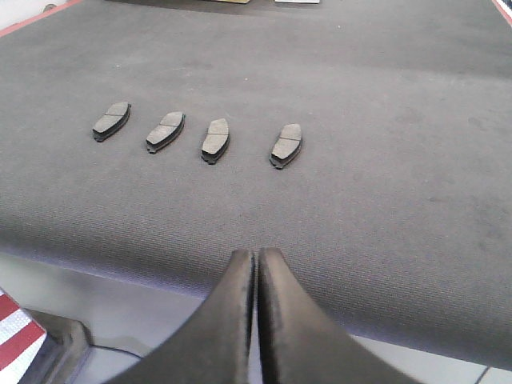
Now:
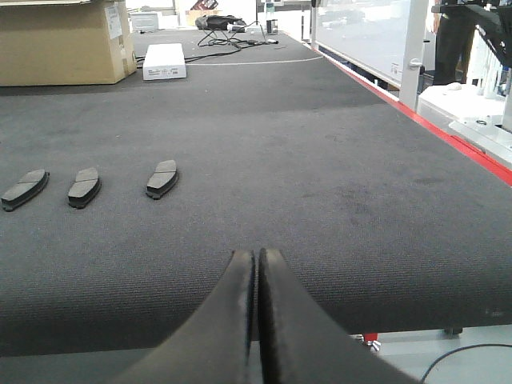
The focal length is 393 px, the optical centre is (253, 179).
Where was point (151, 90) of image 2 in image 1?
[281, 18]
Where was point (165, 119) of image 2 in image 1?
[293, 63]
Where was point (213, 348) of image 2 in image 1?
on the gripper
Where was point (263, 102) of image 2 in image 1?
[401, 52]
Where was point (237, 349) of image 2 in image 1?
on the gripper
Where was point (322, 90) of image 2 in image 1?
[475, 46]
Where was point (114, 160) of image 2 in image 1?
[243, 111]
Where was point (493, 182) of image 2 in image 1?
out of view
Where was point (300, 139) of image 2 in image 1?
[438, 118]
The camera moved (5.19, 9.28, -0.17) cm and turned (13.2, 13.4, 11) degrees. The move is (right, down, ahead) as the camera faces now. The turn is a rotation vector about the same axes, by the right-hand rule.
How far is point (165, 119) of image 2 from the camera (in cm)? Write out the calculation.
In image 1: (293, 63)
Lens distortion: small
Without the rotation = (293, 63) rotated by (-13.2, -13.4, -11) degrees = (187, 159)
Disparity in y = 159 - 119 = 40 px
Pixels from centre = 159 - 179 = -20 px
Depth = (focal length * move down - pixels from centre * move ahead) / disparity = (393 * 9.28 - (-20) * (-0.17)) / 40 = (3647.04 - 3.4) / 40 = 3643.64 / 40 = 91.1 cm
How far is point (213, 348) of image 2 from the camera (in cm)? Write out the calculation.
In image 1: it moves with the camera, so can't triangulate
Depth: about 6.8 cm
